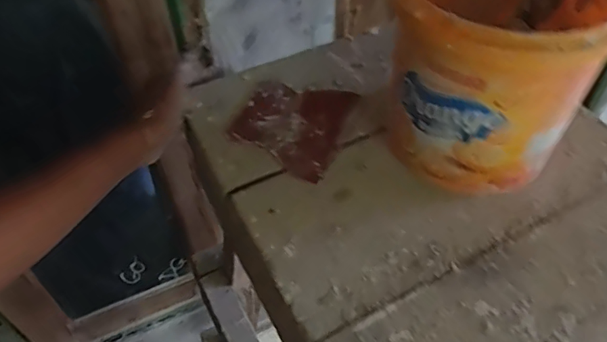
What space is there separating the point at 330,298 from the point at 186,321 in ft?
2.689

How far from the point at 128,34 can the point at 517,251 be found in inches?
19.72

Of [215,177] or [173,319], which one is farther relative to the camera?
[173,319]

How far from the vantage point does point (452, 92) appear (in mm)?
349

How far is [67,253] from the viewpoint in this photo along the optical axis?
81.5 centimetres

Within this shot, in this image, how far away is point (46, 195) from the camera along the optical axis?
388 millimetres

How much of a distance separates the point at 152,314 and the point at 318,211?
749mm

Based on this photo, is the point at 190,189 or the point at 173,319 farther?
the point at 173,319

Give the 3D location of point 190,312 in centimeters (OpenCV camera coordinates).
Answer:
(-24.9, 31.1, 107.9)

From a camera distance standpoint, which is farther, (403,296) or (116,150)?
(116,150)

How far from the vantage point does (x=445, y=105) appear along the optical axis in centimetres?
36.0

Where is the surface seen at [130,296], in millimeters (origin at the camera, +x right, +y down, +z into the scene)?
(-342, 248, 964)

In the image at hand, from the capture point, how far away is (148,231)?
86.8 cm

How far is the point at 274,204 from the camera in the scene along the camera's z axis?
0.418 m

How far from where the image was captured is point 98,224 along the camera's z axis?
2.637ft

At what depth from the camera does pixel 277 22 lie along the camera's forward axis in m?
0.691

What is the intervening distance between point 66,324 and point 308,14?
724mm

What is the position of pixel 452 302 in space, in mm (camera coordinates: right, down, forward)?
(107, 95, 352)

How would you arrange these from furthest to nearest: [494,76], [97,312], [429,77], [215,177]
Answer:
[97,312], [215,177], [429,77], [494,76]

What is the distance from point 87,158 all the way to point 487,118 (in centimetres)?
32.2

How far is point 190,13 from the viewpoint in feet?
2.059

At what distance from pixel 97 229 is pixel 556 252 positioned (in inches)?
27.35

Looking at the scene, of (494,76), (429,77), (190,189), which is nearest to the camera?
(494,76)
